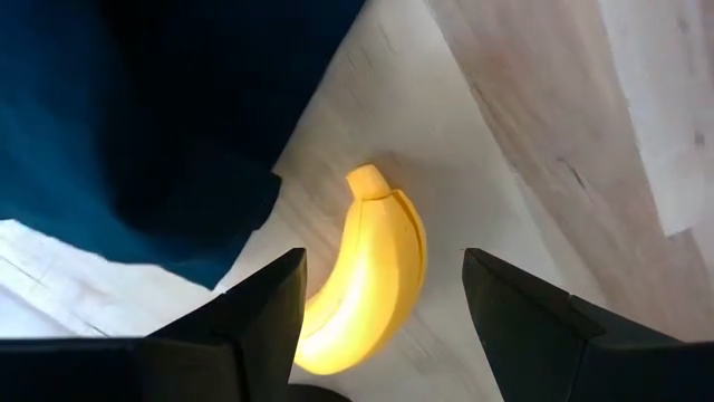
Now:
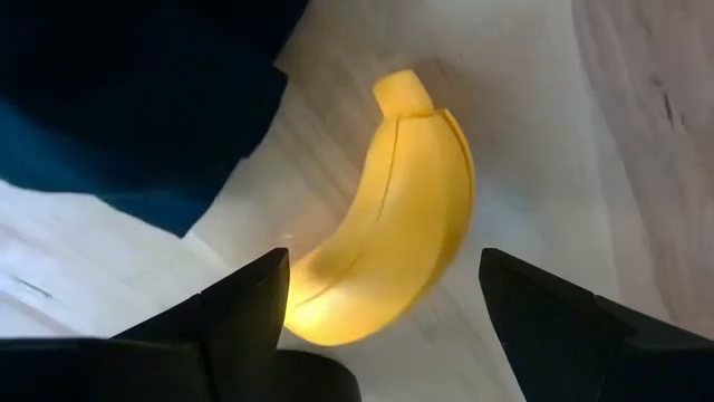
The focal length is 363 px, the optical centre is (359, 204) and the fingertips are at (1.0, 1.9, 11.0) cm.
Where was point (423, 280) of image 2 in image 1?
[392, 310]
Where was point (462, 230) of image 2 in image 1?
[417, 278]
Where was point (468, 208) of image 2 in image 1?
[420, 262]
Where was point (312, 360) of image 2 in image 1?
[317, 391]
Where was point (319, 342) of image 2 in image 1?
[320, 372]
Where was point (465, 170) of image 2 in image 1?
[415, 234]
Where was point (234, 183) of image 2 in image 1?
[250, 248]
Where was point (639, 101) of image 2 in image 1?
[552, 173]
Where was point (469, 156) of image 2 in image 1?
[418, 223]
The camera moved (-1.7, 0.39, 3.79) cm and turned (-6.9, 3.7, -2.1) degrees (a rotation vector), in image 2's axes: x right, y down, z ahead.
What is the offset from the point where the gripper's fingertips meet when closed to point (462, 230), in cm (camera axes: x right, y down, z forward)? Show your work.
Match in image 1: (417, 278)
Lens distortion: small
Corrected for the turn = (417, 278) rotated by (6.9, -3.7, 2.1) degrees = (390, 235)
Parallax in x = 390 - 462 = -72 px
Pixels from centre = 390 - 359 = 31 px
Depth = (focal length · move right - pixels from centre · move ahead) / parallax = (363 · (-1.7) - 31 · 3.79) / (-72) = (-617.1 - 117.49) / (-72) = -734.59 / (-72) = 10.2 cm
Right of the camera = (x - centre x) · depth / focal length = (462 - 359) · 10.2 / 363 = 2.9 cm
Down from the camera = (y - centre y) · depth / focal length = (230 - 204) · 10.2 / 363 = 0.7 cm
Offset = (right, down, depth) - fingertips = (2.9, 0.7, 10.2) - (1.0, 1.9, 11.0) = (1.9, -1.2, -0.8) cm
Between the fingers? maybe
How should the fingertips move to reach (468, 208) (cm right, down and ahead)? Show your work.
Match in image 1: (420, 262)
Lens distortion: small
Corrected for the turn = (420, 262) rotated by (6.9, -3.7, 2.1) degrees = (394, 219)
Parallax in x = 394 - 468 = -74 px
Pixels from centre = 394 - 359 = 35 px
Depth = (focal length · move right - pixels from centre · move ahead) / parallax = (363 · (-1.7) - 35 · 3.79) / (-74) = (-617.1 - 132.65) / (-74) = -749.75 / (-74) = 10.1 cm
Right of the camera = (x - centre x) · depth / focal length = (468 - 359) · 10.1 / 363 = 3.0 cm
Down from the camera = (y - centre y) · depth / focal length = (208 - 204) · 10.1 / 363 = 0.1 cm
Offset = (right, down, depth) - fingertips = (3.0, 0.1, 10.1) - (1.0, 1.9, 11.0) = (2.0, -1.8, -0.9) cm
Between the fingers? no
